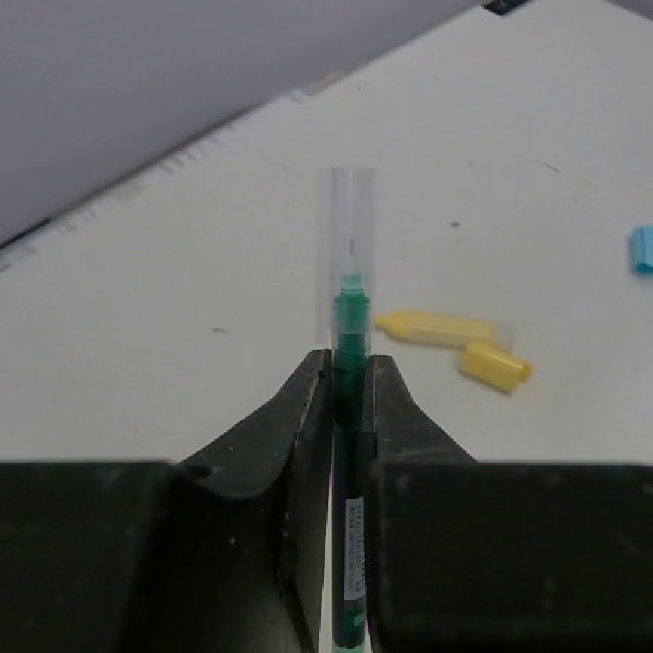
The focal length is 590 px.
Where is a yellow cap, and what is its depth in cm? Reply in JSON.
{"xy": [484, 362], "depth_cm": 38.7}
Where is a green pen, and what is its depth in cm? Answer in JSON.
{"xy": [349, 218], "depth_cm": 48.5}
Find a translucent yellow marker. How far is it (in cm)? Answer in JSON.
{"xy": [408, 325], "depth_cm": 41.1}
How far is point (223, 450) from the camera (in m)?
0.085
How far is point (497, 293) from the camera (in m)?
0.439
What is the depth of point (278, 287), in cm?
44.8
